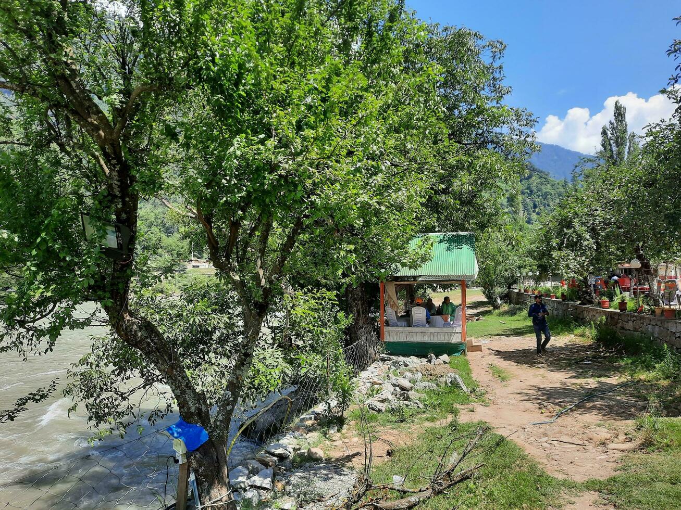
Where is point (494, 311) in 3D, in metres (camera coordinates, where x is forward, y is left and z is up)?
(27.55, -10.10, -3.75)

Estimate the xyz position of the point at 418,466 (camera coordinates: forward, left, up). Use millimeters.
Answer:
(5797, -1081, -2921)

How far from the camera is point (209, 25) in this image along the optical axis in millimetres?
4445

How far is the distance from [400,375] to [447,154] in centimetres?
735

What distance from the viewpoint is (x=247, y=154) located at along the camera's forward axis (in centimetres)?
438

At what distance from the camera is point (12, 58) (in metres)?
4.18

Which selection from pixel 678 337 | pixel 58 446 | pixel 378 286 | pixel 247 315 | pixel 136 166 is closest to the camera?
pixel 136 166

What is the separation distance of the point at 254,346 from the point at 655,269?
49.6 feet

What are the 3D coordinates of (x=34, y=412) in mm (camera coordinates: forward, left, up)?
(13797, 10065, -5204)

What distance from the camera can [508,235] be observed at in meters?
17.3

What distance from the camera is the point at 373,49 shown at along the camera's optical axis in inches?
403

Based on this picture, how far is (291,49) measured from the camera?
19.6 ft

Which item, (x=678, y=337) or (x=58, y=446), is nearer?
(x=678, y=337)

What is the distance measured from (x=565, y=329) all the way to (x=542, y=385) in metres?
7.25

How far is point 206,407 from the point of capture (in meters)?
5.00

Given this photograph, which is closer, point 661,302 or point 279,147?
point 279,147

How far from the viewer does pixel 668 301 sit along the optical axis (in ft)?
42.7

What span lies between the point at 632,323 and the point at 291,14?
11170mm

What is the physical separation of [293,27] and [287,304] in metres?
4.15

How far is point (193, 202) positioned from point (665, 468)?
6282mm

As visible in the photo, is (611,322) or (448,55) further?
(448,55)

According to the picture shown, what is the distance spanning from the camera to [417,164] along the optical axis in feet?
31.9

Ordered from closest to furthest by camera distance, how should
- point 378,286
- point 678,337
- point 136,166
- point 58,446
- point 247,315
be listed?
point 136,166 < point 247,315 < point 678,337 < point 58,446 < point 378,286
